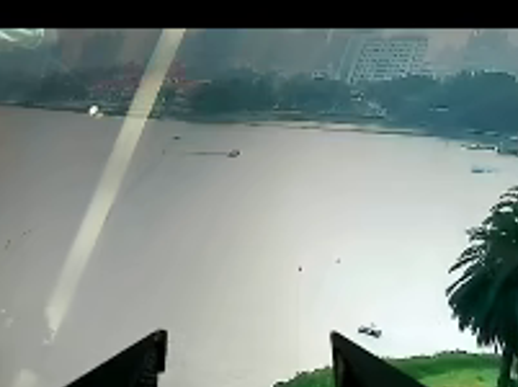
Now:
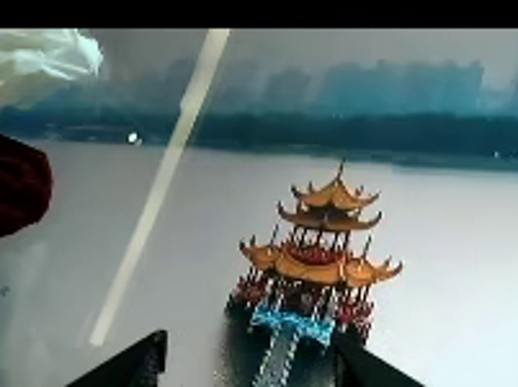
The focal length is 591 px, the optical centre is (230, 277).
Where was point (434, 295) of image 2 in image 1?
[387, 268]
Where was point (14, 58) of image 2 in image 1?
out of view
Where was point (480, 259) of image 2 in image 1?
[434, 231]
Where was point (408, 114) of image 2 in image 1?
[365, 80]
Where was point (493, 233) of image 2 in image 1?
[448, 204]
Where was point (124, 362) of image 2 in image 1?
on the gripper
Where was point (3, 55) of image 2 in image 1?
out of view
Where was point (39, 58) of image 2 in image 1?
out of view
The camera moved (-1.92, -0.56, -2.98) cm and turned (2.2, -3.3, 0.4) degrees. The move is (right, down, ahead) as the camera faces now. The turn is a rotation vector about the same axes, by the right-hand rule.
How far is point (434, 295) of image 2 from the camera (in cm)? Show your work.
In image 1: (387, 268)
Lens distortion: small
Corrected for the turn = (387, 268) rotated by (-2.2, 3.3, -0.4) degrees = (424, 290)
Shift in x = 424 - 434 = -10 px
Pixels from centre = 424 - 230 = 194 px
Depth = (focal length · move right - pixels from centre · move ahead) / shift = (591 · (-1.92) - 194 · (-2.98)) / (-10) = (-1134.72 - (-578.12)) / (-10) = -556.6 / (-10) = 55.7 cm
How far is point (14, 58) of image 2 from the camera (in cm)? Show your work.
In image 1: out of view, so can't triangulate
Estimated depth ≈ 91.3 cm
